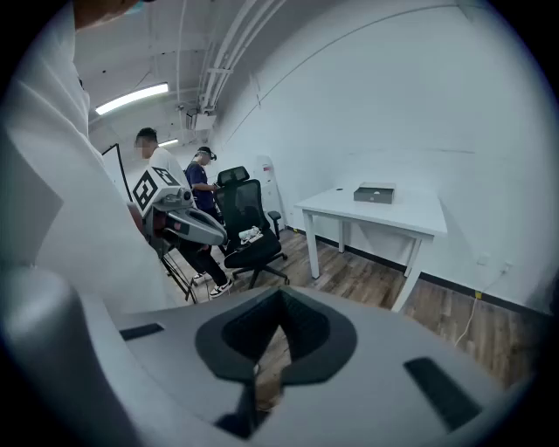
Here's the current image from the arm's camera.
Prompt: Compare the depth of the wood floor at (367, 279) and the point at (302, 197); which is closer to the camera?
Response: The wood floor at (367, 279)

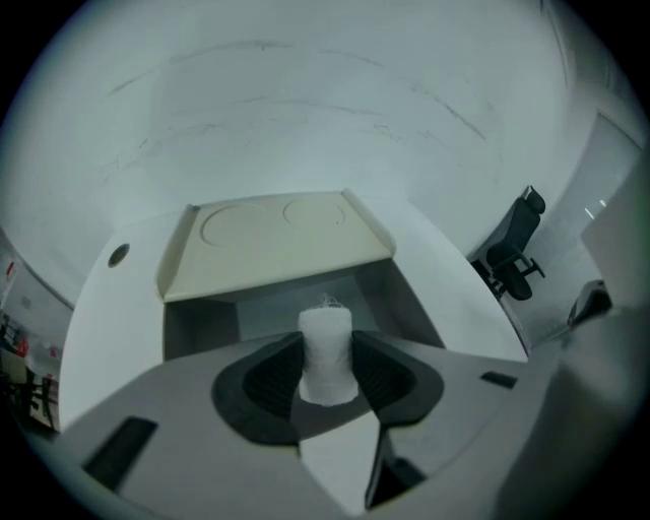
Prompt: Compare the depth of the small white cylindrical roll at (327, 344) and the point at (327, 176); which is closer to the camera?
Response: The small white cylindrical roll at (327, 344)

